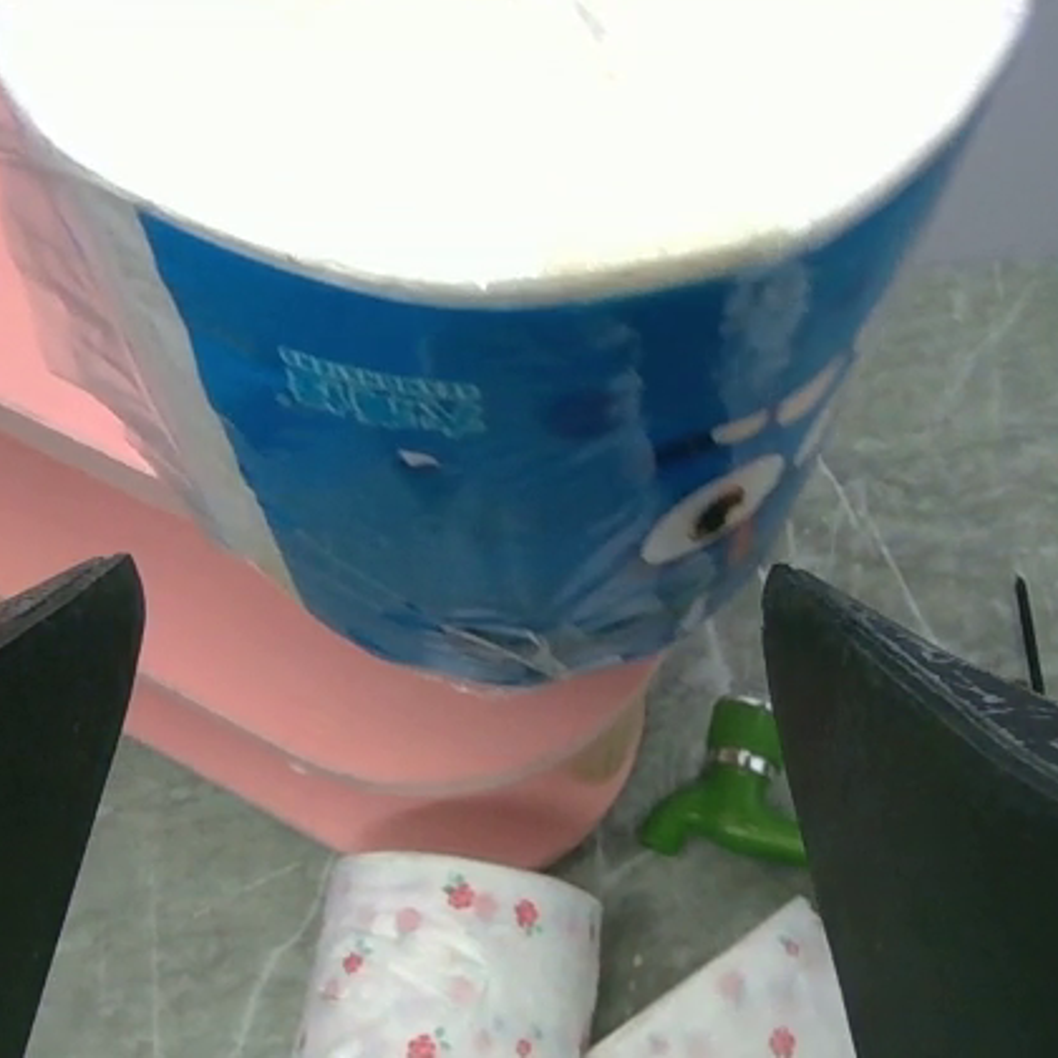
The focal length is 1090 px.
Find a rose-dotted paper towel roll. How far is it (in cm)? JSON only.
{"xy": [454, 976], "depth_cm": 38.3}
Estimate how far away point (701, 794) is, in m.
0.50
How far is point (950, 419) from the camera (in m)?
0.64
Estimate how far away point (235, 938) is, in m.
0.49
